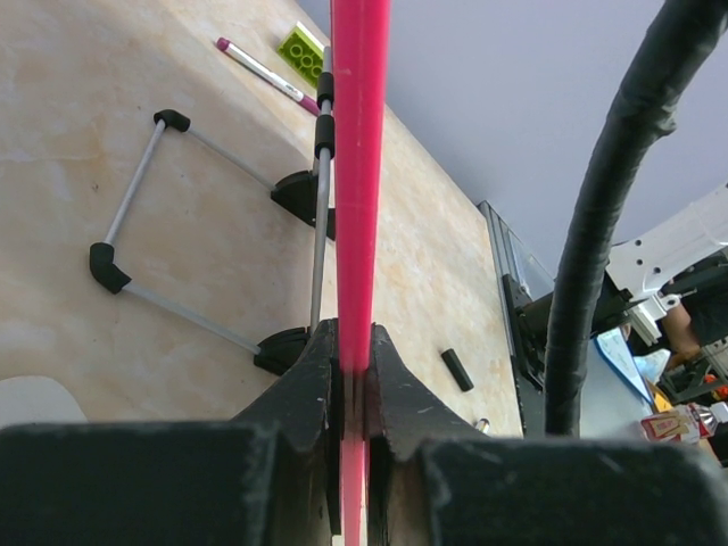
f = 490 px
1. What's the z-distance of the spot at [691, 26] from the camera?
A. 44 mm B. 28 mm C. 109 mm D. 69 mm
D. 69 mm
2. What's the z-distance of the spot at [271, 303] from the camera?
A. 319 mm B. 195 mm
A. 319 mm
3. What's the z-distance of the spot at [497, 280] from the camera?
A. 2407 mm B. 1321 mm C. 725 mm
C. 725 mm
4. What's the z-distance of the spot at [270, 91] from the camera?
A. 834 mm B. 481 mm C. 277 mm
B. 481 mm
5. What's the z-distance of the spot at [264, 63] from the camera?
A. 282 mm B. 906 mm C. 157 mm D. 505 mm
D. 505 mm
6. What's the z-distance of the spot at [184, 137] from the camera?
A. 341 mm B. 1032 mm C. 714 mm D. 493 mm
A. 341 mm
